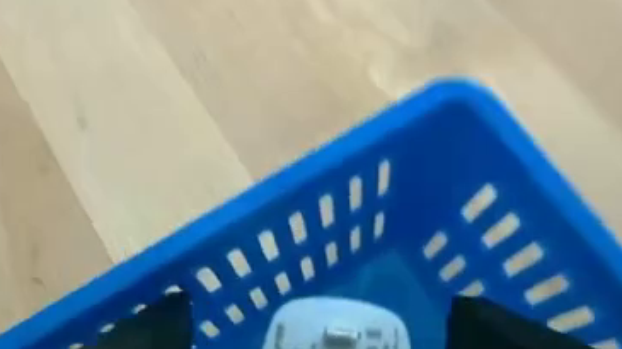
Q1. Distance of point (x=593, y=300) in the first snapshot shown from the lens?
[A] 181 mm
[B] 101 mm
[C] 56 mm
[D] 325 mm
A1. [B]

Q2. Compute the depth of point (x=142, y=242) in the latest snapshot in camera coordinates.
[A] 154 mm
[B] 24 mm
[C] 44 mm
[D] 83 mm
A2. [A]

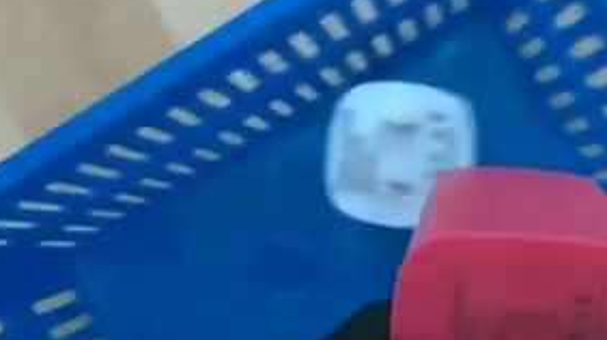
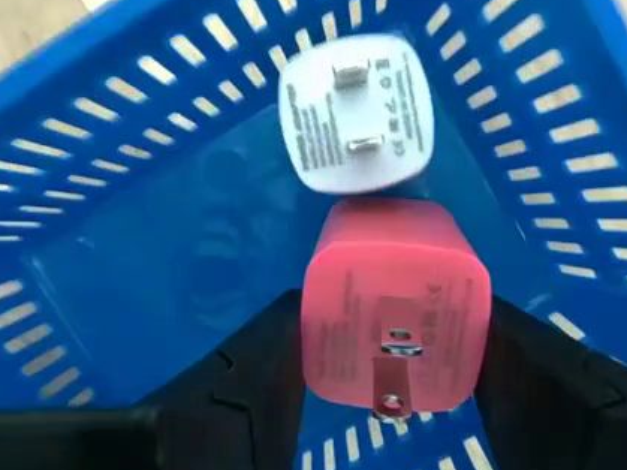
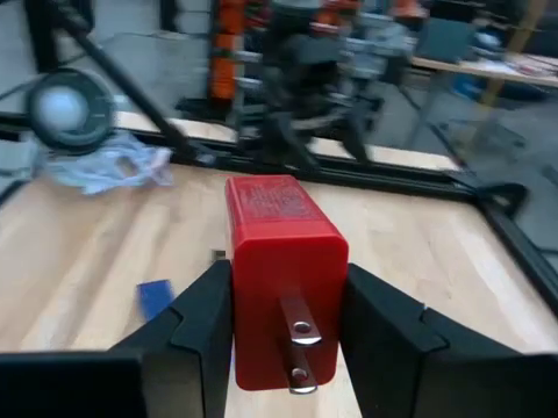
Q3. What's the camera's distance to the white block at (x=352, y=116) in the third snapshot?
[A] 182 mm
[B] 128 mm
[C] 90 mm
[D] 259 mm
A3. [C]

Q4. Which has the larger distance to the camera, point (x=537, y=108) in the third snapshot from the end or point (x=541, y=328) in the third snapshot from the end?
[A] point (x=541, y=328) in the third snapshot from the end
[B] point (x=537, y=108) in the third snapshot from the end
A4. [B]

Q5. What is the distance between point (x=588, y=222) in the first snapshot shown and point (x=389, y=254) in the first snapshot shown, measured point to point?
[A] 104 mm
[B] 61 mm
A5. [B]

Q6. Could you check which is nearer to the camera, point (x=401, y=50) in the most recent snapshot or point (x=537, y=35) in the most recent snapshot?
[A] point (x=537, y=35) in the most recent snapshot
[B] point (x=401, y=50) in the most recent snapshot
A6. [B]

